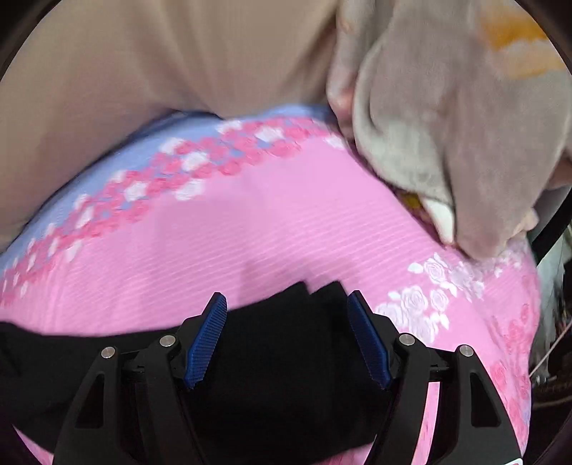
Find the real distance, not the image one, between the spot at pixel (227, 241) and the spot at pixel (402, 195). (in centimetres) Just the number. 21.1
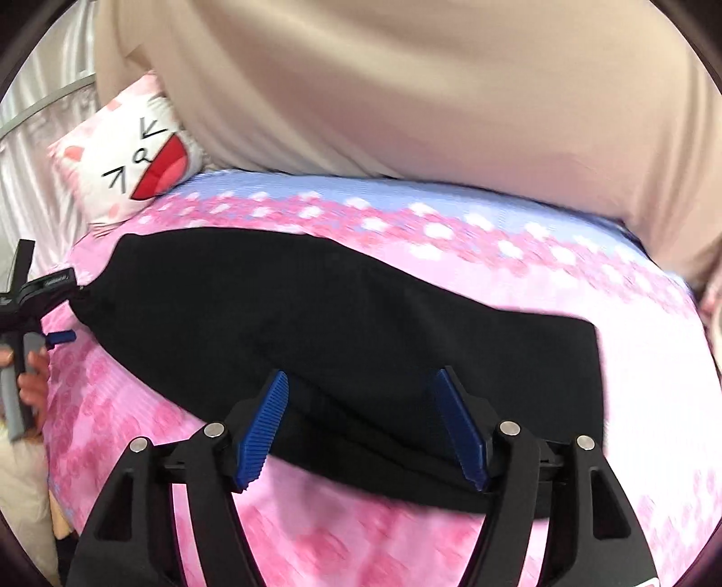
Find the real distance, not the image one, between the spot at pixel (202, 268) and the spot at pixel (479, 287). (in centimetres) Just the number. 33.2
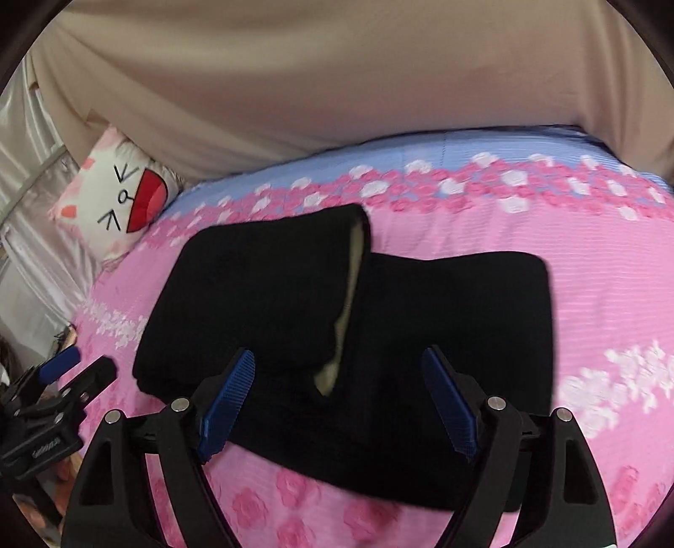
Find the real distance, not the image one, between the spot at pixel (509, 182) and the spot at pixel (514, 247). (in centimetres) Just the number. 12.0
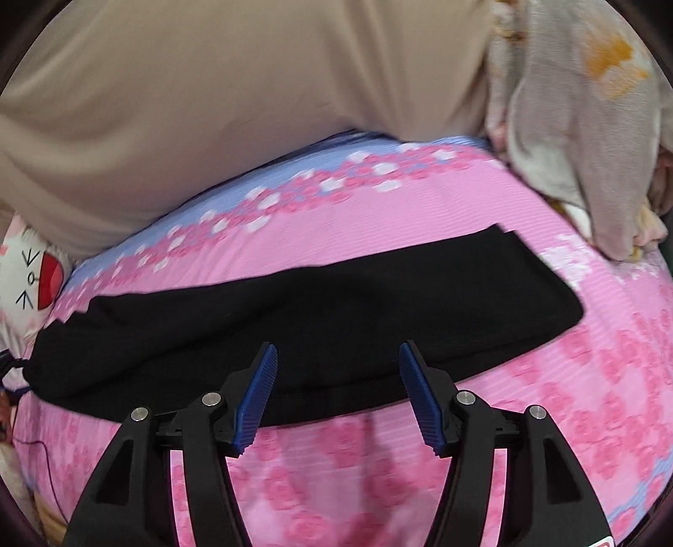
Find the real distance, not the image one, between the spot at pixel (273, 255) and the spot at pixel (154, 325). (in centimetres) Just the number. 18.1
